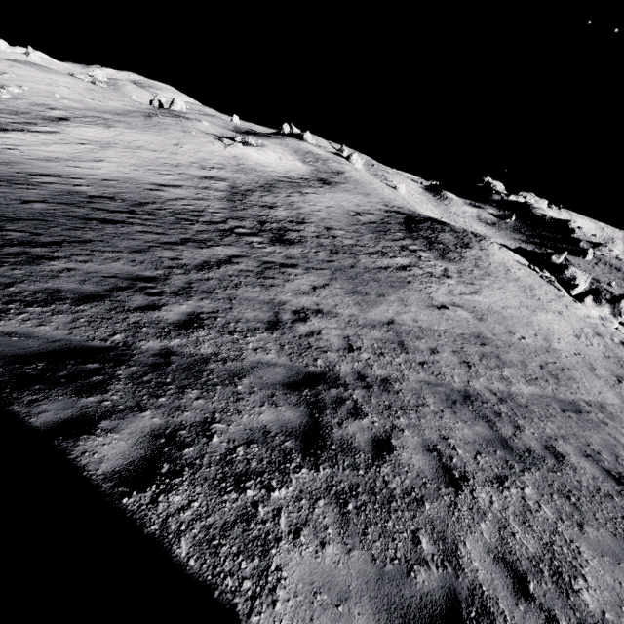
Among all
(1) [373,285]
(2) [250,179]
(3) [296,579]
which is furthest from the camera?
(2) [250,179]

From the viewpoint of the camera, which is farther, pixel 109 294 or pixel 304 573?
pixel 109 294

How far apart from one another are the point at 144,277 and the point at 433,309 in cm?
1135

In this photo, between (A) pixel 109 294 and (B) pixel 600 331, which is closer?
(A) pixel 109 294

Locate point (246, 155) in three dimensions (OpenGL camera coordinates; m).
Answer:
(-7.90, 18.79, -37.47)

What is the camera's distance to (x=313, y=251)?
17.8 meters

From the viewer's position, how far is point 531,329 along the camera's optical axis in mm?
15516

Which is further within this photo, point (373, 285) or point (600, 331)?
point (600, 331)

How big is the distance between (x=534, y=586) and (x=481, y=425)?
11.4 feet

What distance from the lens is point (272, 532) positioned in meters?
3.05

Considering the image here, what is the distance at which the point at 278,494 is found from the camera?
3.49 m

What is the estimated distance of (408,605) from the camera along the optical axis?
2.80 metres

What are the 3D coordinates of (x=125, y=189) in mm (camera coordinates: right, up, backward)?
(-11221, 7354, -18750)

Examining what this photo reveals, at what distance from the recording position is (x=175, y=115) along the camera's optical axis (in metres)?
43.1

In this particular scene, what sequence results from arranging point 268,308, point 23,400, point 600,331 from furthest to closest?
1. point 600,331
2. point 268,308
3. point 23,400

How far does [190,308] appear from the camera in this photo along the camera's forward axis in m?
7.81

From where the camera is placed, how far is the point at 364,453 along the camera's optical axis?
15.2 feet

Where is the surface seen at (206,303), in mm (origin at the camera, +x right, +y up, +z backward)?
(-2826, 221, -8336)

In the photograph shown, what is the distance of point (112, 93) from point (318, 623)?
55.9 m

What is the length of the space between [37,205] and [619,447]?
68.4 feet

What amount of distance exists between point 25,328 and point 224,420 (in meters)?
4.01

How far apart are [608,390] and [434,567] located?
13017mm

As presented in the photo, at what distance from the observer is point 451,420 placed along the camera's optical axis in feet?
21.0
